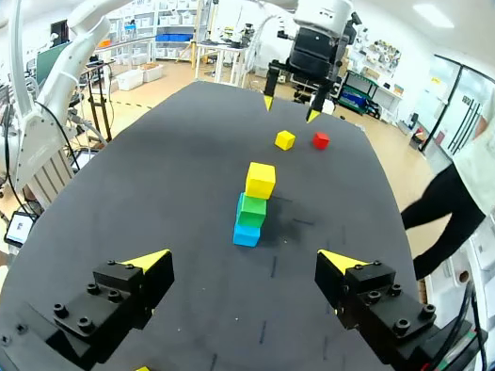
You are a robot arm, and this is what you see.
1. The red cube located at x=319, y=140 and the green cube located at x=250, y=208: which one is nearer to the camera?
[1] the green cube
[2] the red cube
[1]
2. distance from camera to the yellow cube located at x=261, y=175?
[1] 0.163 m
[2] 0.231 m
[2]
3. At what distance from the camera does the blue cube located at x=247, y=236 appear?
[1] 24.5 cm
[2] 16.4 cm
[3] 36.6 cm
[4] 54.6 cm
[1]
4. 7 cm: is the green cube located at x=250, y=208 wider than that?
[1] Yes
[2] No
[2]
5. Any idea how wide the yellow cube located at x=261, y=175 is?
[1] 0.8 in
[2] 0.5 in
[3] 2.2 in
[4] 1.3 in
[4]
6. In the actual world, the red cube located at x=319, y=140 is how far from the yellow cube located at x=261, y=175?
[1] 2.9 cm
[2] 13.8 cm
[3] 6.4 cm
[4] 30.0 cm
[4]
